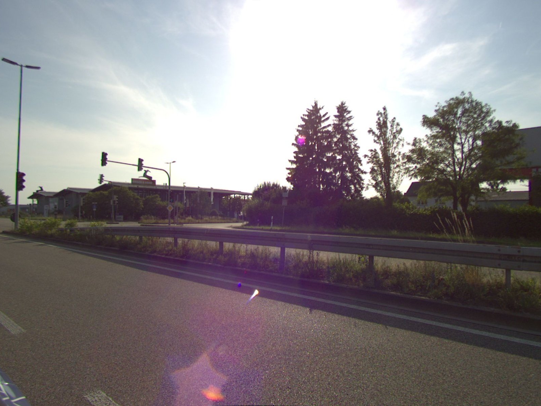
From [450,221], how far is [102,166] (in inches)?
1126

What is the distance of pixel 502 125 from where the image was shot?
2596cm

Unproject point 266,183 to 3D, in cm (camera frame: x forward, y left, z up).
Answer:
(4913, 64, 276)

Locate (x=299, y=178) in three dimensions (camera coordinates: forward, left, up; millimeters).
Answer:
(44555, -3818, 3094)

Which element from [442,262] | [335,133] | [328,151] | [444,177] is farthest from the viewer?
[335,133]

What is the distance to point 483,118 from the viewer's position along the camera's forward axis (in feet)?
87.8

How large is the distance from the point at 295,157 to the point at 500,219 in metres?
26.4

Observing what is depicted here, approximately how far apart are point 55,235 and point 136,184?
206ft

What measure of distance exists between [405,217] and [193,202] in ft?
191

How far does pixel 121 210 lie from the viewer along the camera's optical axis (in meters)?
60.8

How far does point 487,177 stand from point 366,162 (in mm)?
9898

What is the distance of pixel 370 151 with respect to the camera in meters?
30.1

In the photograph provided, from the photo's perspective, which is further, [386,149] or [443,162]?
[386,149]

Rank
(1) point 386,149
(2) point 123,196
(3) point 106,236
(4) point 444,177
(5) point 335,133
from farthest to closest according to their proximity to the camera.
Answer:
(2) point 123,196 → (5) point 335,133 → (1) point 386,149 → (4) point 444,177 → (3) point 106,236

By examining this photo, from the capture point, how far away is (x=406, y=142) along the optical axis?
30.5 metres

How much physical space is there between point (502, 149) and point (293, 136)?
27944mm

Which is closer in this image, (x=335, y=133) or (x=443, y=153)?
(x=443, y=153)

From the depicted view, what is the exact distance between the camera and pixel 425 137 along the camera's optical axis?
28.8m

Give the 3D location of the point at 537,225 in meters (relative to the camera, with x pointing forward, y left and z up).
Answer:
(22.87, -17.55, -1.44)

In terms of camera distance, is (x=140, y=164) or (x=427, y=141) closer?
(x=427, y=141)

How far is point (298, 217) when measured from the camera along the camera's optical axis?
35.8m

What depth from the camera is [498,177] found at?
23.3m

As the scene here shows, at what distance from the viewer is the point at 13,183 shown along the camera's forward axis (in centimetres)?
1991
